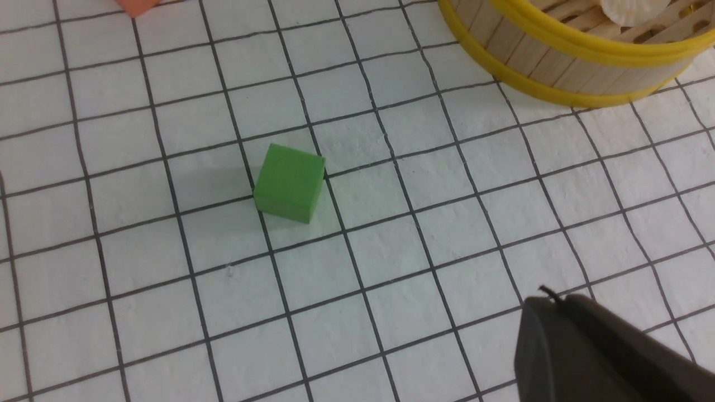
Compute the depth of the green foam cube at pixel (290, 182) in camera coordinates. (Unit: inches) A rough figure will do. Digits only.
12
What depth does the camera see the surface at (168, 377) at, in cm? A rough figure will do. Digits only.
29
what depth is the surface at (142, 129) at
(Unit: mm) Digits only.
335
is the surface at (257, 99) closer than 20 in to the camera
Yes
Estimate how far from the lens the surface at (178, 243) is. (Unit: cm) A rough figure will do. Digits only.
31
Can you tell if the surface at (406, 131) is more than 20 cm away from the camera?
Yes
